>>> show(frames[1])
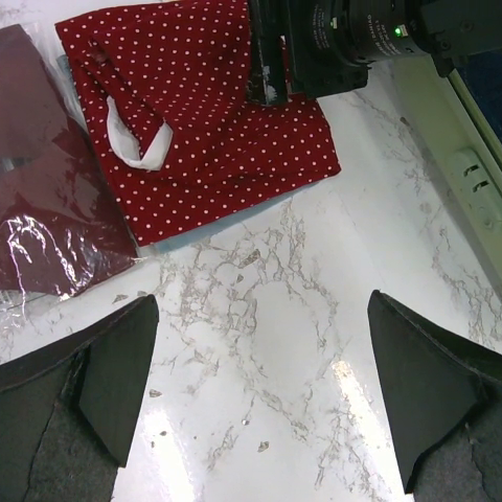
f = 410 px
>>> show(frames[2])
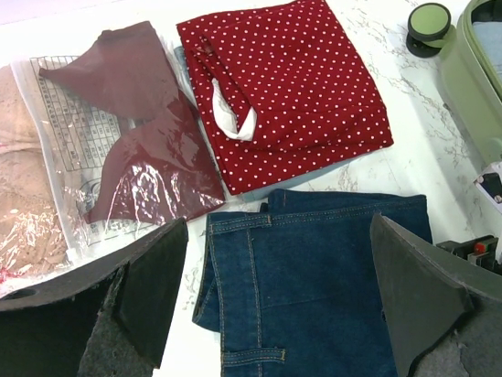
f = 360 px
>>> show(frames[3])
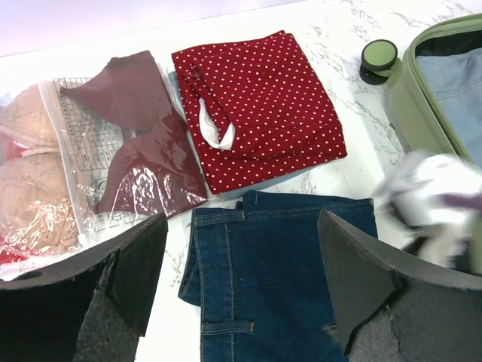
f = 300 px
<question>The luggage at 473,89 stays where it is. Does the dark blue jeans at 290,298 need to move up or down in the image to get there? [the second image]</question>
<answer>up</answer>
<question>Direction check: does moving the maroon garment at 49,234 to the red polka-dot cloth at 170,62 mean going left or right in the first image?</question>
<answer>right</answer>
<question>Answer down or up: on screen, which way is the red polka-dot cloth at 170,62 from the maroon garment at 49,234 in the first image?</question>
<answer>up</answer>
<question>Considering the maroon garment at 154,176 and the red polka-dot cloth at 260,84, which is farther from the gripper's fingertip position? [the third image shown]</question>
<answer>the red polka-dot cloth</answer>
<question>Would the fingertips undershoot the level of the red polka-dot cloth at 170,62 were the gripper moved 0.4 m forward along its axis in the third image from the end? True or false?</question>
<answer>false</answer>
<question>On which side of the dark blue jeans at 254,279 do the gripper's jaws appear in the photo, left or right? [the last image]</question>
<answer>left</answer>
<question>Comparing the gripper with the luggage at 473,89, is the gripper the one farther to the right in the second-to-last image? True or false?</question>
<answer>false</answer>
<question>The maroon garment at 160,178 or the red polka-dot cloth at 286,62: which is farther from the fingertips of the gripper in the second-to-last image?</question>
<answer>the red polka-dot cloth</answer>
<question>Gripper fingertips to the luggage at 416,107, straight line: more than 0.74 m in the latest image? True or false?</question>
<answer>false</answer>
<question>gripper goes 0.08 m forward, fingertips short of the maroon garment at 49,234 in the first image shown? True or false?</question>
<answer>true</answer>
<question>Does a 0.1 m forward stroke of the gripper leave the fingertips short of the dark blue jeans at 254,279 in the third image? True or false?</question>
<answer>false</answer>
